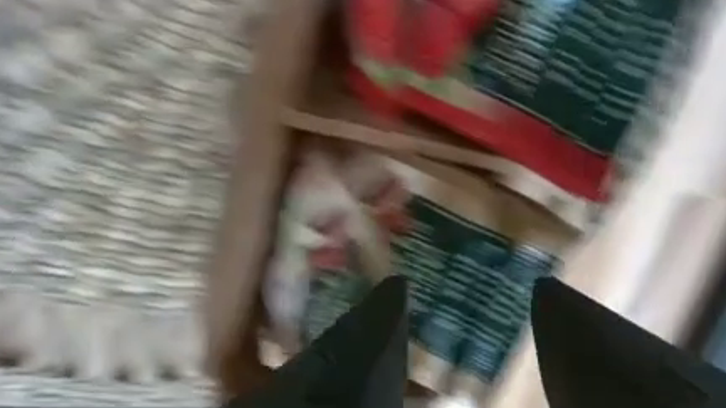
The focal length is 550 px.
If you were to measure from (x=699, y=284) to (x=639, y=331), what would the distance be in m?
0.25

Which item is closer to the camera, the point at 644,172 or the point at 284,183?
the point at 284,183

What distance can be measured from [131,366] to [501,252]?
0.499 feet

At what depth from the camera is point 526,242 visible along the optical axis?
0.461 feet

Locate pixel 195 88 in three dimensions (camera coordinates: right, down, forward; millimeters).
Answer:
(-51, -36, 174)

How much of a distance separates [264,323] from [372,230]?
4.7 cm

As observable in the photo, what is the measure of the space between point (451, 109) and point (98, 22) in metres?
0.10

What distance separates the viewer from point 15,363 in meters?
0.20

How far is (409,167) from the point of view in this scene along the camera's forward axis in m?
0.14

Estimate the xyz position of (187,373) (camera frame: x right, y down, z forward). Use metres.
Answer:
(-0.069, 0.067, 0.222)

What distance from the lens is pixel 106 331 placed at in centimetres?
20.6

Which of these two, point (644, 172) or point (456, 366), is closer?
point (456, 366)

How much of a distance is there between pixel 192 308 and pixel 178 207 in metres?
0.04

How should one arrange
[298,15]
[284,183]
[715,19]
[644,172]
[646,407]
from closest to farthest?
[646,407], [298,15], [284,183], [715,19], [644,172]

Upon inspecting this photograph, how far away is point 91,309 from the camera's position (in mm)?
201

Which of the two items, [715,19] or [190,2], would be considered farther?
[715,19]

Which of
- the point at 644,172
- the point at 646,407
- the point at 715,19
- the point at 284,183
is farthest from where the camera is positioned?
the point at 644,172

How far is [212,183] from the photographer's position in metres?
0.19

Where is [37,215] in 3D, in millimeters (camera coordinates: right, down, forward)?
(-102, 4, 182)

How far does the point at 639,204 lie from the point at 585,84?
14.6 centimetres

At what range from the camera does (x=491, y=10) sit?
126 mm

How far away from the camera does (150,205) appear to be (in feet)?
0.62

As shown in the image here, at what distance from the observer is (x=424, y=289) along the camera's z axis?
0.15m
